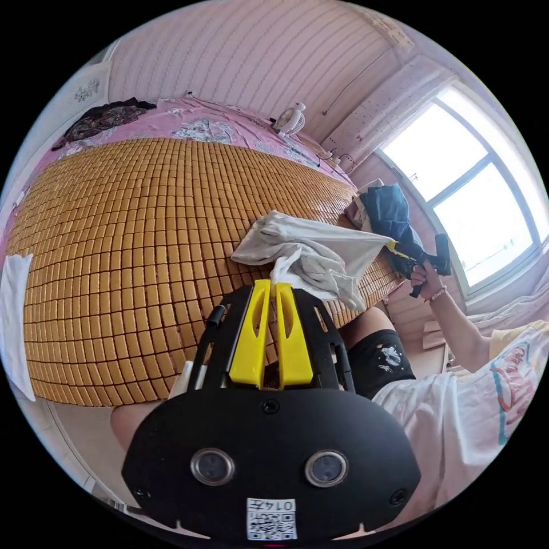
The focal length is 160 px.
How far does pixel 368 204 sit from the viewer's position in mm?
701

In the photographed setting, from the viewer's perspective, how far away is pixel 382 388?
30.1 centimetres

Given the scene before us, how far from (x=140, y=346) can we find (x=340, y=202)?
108.1 cm

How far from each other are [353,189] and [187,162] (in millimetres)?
1312

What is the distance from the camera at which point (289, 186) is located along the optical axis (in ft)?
2.105

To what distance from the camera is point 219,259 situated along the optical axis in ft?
1.142

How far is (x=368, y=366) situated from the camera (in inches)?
14.94

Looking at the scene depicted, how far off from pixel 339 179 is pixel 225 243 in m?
1.226

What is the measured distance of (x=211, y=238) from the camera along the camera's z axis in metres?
0.358

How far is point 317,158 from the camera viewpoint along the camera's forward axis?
3.537 ft

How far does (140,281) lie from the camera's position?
24.4 cm

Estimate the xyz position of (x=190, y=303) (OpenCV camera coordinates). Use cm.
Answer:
(-16.4, 4.4, 28.1)

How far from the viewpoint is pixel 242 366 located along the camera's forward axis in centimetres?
6.5

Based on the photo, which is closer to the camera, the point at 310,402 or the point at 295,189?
the point at 310,402

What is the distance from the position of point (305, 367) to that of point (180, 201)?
1.527 ft

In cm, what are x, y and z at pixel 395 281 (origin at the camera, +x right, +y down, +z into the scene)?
(71.9, 0.4, 81.4)

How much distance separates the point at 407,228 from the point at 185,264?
108.4 cm

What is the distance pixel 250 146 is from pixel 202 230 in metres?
0.666

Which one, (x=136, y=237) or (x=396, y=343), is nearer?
(x=136, y=237)

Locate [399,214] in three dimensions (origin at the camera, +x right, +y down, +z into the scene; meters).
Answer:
(0.684, -0.363, 0.693)

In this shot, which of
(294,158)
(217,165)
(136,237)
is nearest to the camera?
(136,237)

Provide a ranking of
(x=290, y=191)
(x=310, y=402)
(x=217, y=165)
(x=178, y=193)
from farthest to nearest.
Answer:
(x=290, y=191), (x=217, y=165), (x=178, y=193), (x=310, y=402)

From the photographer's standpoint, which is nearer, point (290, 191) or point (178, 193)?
point (178, 193)
